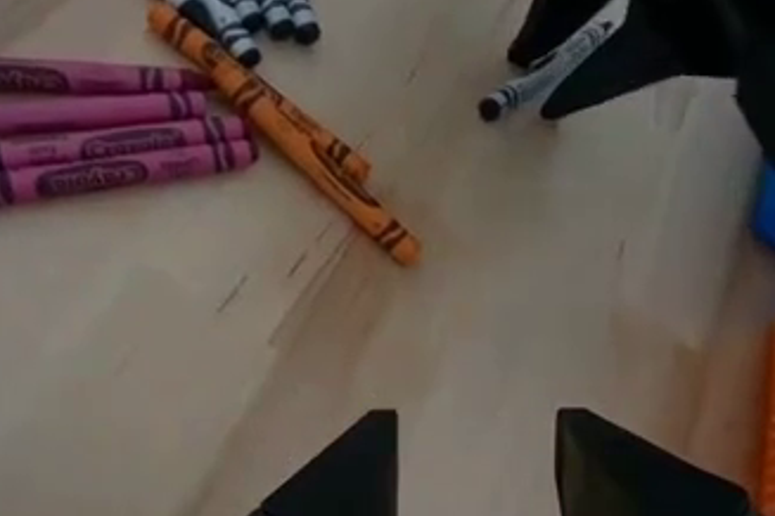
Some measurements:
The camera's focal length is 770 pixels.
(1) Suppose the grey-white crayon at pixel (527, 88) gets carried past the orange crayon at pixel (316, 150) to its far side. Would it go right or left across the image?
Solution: left
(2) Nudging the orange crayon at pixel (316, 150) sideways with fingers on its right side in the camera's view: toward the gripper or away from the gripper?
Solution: away from the gripper
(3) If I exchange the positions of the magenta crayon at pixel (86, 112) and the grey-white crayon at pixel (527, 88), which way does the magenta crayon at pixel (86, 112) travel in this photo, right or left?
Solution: right
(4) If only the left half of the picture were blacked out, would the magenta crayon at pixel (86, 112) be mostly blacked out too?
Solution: yes
